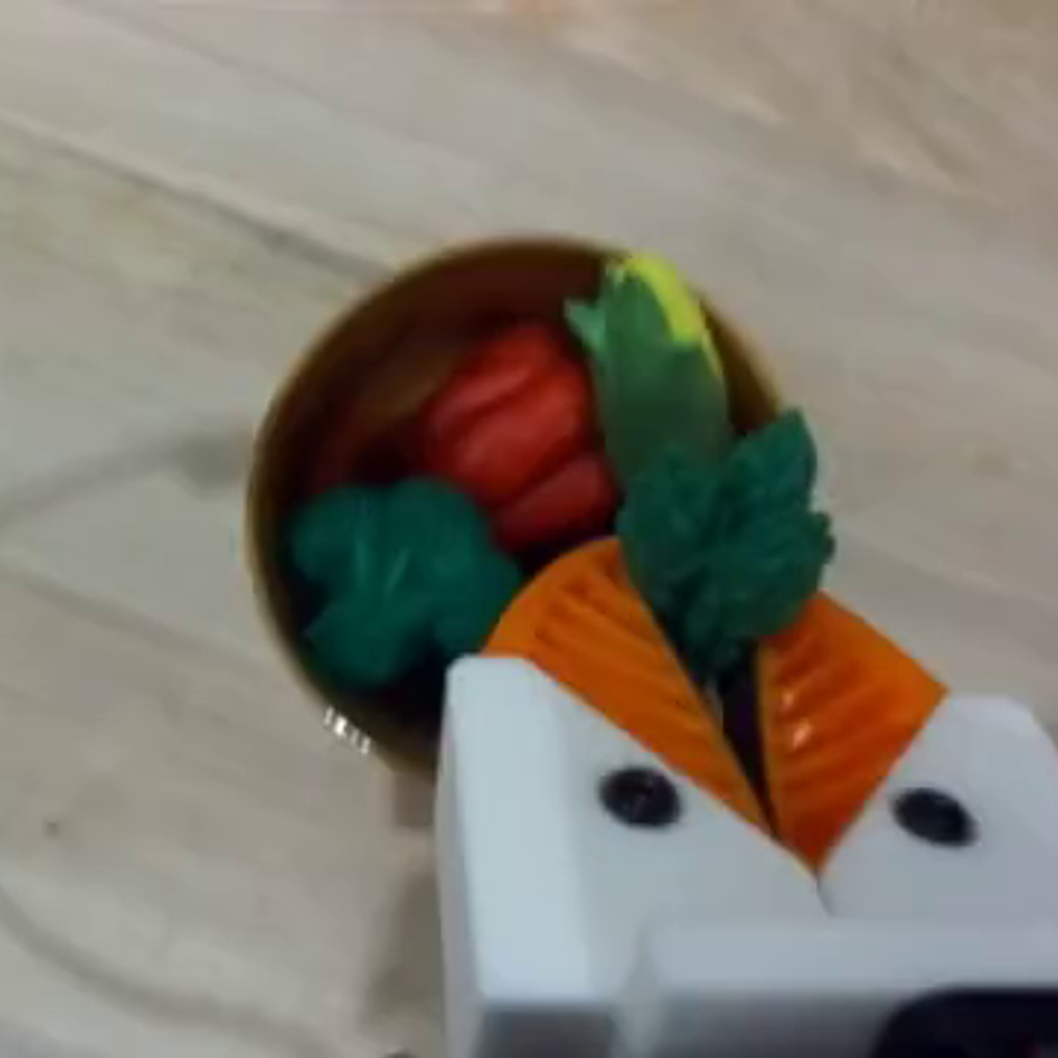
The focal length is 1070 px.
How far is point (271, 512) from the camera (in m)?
0.28
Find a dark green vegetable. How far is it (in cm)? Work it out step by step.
Position in the image: (401, 559)
Endpoints: (368, 489), (431, 657)
Size in pixels = sqrt((431 - 368)^2 + (657 - 489)^2) = 179 px
Real size: about 4.7 cm
Depth = focal length * real size / size in pixels = 1070 * 4.7 / 179 = 28.1 cm
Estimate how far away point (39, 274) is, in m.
0.36
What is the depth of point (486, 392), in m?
0.30
